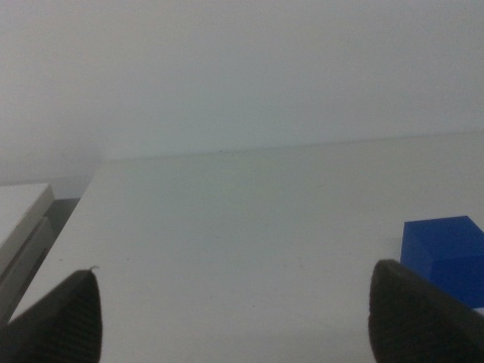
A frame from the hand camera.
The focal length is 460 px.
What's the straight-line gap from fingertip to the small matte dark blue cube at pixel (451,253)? 10.0 inches
